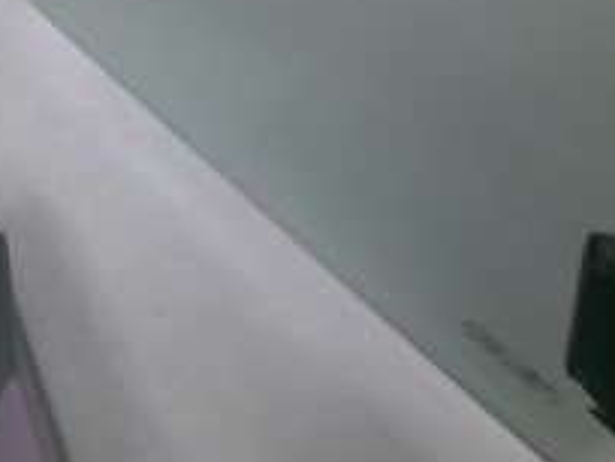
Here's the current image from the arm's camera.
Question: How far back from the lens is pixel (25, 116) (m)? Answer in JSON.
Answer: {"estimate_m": 0.189}

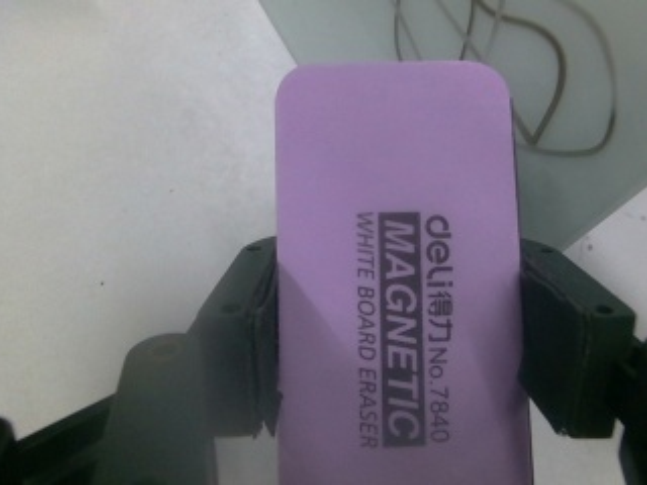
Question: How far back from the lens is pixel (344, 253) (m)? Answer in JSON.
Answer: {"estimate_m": 0.085}

